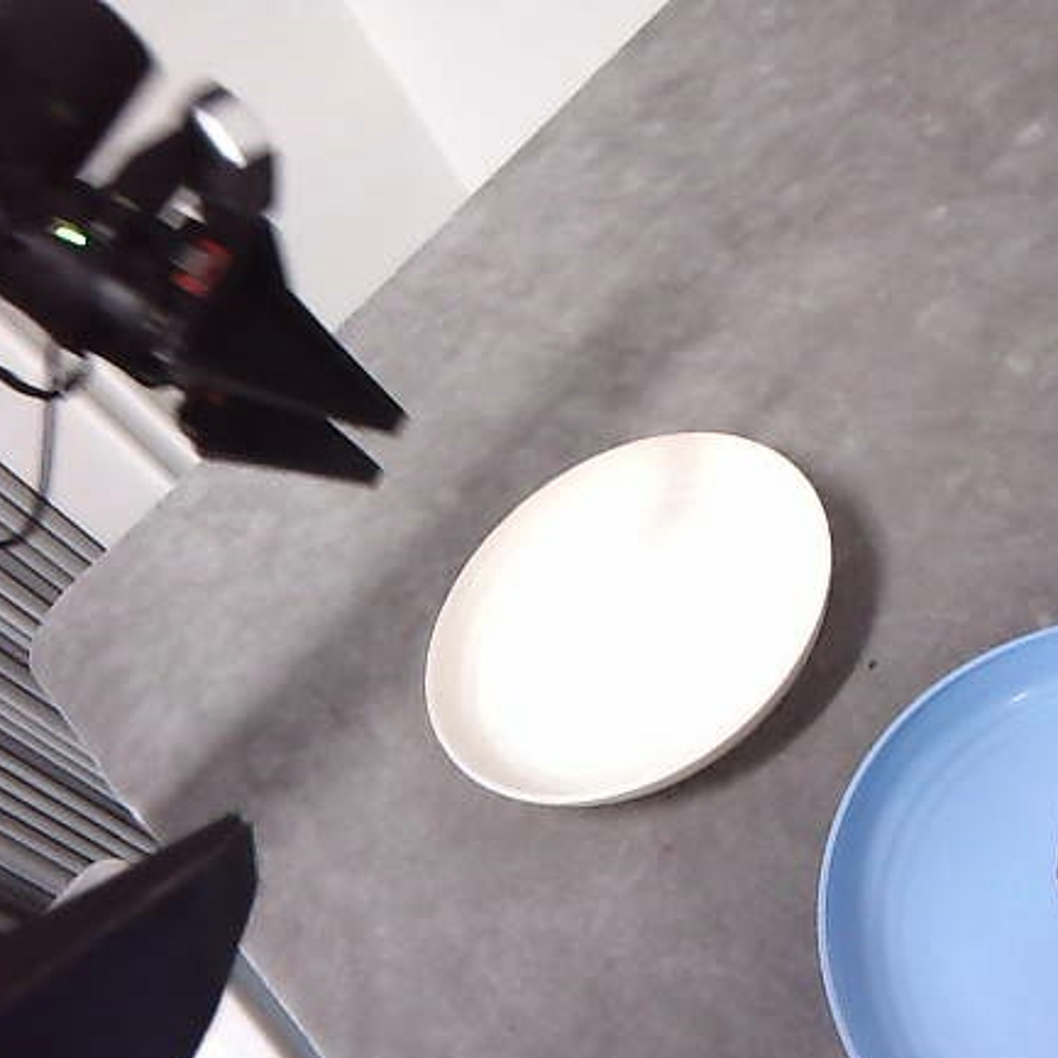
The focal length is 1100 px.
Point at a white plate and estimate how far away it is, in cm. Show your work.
Position in the image: (636, 619)
Opposite edges: (471, 781), (791, 462)
Apparent size = √((791 − 471)² + (781 − 462)²) = 452 px
Physical size ≈ 19.6 cm
Depth = focal length × physical size ÷ apparent size = 1100 × 19.6 ÷ 452 = 47.7 cm
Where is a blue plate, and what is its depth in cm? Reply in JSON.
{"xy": [1000, 844], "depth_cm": 36.8}
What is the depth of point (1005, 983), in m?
0.343
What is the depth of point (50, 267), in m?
0.352
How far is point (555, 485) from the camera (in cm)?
56.0
